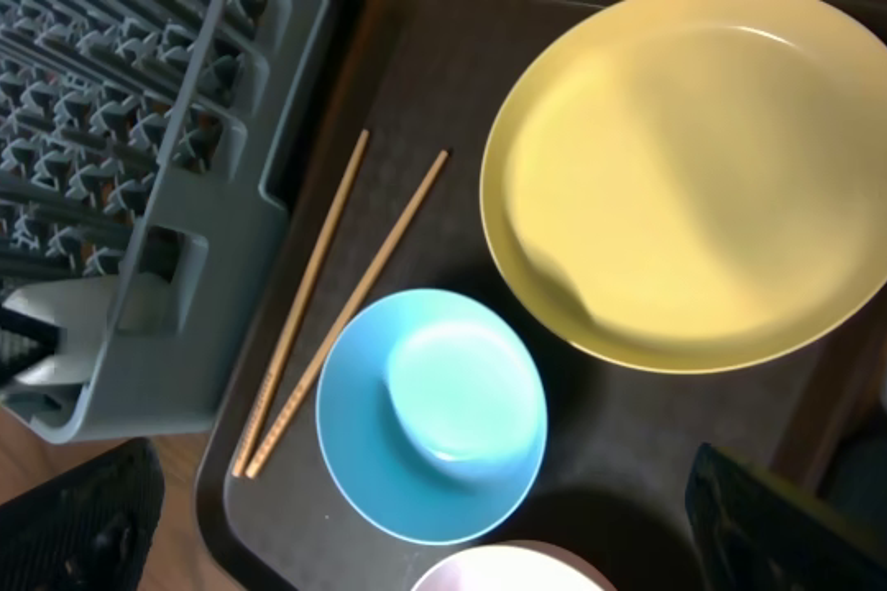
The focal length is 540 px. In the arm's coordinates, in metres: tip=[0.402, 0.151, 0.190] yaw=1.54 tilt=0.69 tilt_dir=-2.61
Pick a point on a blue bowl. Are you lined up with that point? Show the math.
Blue bowl: pixel (431, 403)
Spot straight below the gripper: (574, 412)
Error right in the picture ≈ -0.079 m
Error up in the picture ≈ 0.003 m
Picture right, in the arm's axes = (cos(yaw), sin(yaw)) = (cos(1.54), sin(1.54)) = (0.031, 1.000)
Picture up, in the arm's axes = (-sin(yaw), cos(yaw)) = (-1.000, 0.031)
Move = error right × picture right + error up × picture up = -0.079 × (0.031, 1.000) + 0.003 × (-1.000, 0.031) = (-0.005, -0.079) m
Goal = tip + move = (0.402, 0.151) + (-0.005, -0.079) = (0.397, 0.072) m
Length of the move = √((-0.005)² + (-0.079)²) = 0.079 m
Lined up (within 0.02 m)? 0.079 ≥ 0.02, so no
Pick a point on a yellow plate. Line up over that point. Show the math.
Yellow plate: pixel (708, 169)
Spot straight below the gripper: (574, 412)
Error right in the picture ≈ 0.067 m
Error up in the picture ≈ 0.119 m
Picture right, in the arm's axes = (cos(yaw), sin(yaw)) = (cos(1.54), sin(1.54)) = (0.031, 1.000)
Picture up, in the arm's axes = (-sin(yaw), cos(yaw)) = (-1.000, 0.031)
Move = error right × picture right + error up × picture up = 0.067 × (0.031, 1.000) + 0.119 × (-1.000, 0.031) = (-0.117, 0.071) m
Goal = tip + move = (0.402, 0.151) + (-0.117, 0.071) = (0.285, 0.222) m
Length of the move = √((-0.117)² + 0.071²) = 0.137 m
Lined up before moving (within 0.02 m)? 0.137 ≥ 0.02, so no
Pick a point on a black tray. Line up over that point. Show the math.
Black tray: pixel (445, 50)
Spot straight below the gripper: (574, 412)
Error right in the picture ≈ -0.069 m
Error up in the picture ≈ 0.215 m
Picture right, in the arm's axes = (cos(yaw), sin(yaw)) = (cos(1.54), sin(1.54)) = (0.031, 1.000)
Picture up, in the arm's axes = (-sin(yaw), cos(yaw)) = (-1.000, 0.031)
Move = error right × picture right + error up × picture up = -0.069 × (0.031, 1.000) + 0.215 × (-1.000, 0.031) = (-0.217, -0.062) m
Goal = tip + move = (0.402, 0.151) + (-0.217, -0.062) = (0.185, 0.089) m
Length of the move = √((-0.217)² + (-0.062)²) = 0.226 m
Lined up before moving (within 0.02 m)? 0.226 ≥ 0.02, so no
